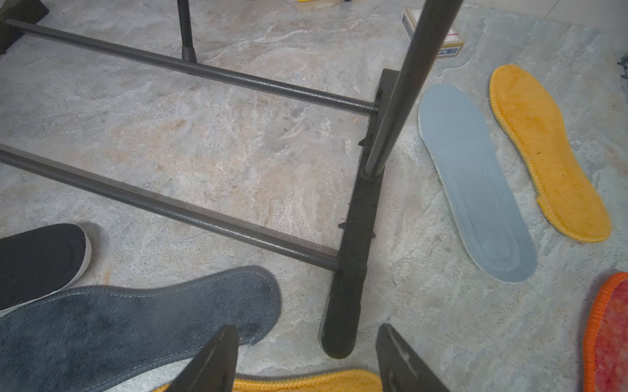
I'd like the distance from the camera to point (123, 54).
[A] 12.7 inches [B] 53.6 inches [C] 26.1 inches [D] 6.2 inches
[A]
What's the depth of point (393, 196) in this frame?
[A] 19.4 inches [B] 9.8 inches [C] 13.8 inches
[B]
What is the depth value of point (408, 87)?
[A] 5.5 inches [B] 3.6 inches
[A]
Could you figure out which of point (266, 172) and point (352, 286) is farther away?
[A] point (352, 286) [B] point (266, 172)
[B]
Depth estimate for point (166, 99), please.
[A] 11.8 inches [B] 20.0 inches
[A]
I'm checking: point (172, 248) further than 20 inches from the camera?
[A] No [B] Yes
[A]
